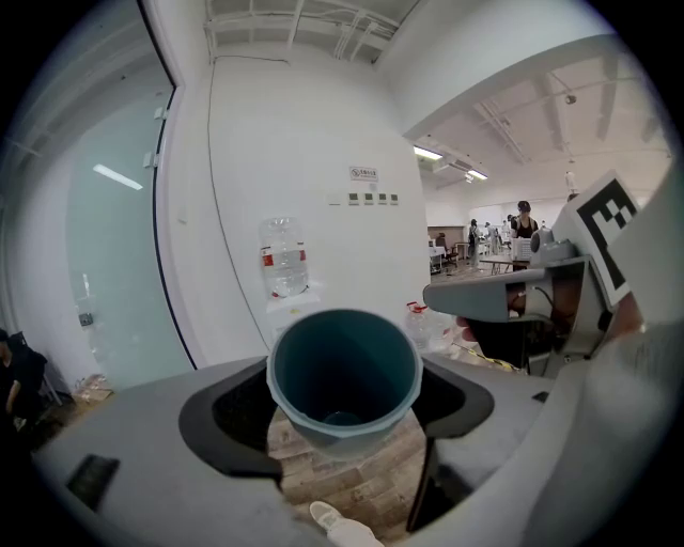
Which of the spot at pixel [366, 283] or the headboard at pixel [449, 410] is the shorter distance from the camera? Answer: No headboard visible
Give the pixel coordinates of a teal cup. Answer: [345, 368]
